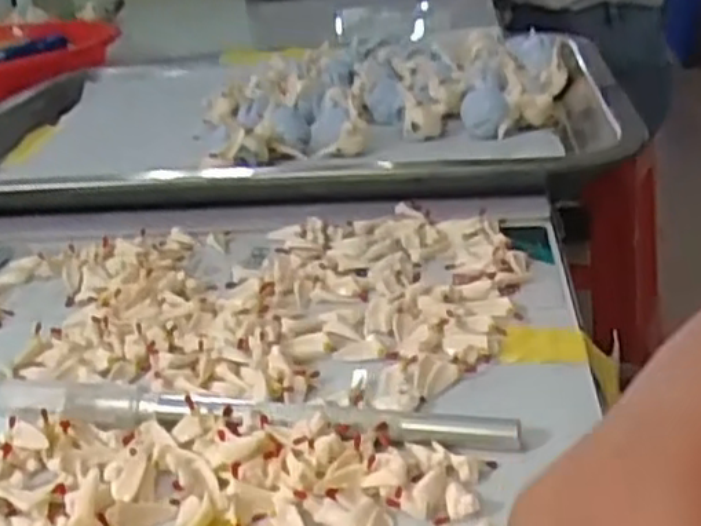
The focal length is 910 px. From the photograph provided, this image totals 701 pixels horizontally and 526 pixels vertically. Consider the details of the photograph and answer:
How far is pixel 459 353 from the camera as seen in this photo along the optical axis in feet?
0.88

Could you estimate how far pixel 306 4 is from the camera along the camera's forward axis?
1.04 meters

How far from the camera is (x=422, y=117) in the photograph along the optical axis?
0.45 meters

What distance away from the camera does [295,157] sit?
1.469ft

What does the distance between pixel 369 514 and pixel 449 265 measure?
14.0 cm

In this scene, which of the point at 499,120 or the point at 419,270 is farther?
the point at 499,120

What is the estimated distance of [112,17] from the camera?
97.0 cm

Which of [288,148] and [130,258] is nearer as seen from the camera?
[130,258]

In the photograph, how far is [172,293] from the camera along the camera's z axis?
1.044 feet

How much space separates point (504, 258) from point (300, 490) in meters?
0.14

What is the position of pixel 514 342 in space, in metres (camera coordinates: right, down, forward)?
(0.050, 0.024, 0.280)

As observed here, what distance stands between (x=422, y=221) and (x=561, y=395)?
0.12 metres

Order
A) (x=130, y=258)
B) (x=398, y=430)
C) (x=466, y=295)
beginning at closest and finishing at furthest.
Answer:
(x=398, y=430) → (x=466, y=295) → (x=130, y=258)

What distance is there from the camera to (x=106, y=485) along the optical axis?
0.22 m

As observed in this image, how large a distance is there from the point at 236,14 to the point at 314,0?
0.11 metres

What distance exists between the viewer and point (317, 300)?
0.31 metres

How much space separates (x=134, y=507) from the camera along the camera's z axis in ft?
0.70

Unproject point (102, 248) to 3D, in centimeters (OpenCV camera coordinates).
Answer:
(-9.8, -0.6, 35.7)

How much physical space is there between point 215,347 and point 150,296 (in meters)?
0.04

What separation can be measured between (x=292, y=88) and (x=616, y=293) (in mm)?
1156

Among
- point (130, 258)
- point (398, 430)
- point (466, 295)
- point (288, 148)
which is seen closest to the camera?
point (398, 430)

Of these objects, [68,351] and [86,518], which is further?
[68,351]

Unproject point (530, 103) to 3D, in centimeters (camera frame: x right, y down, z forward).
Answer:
(8.9, -7.9, 45.6)
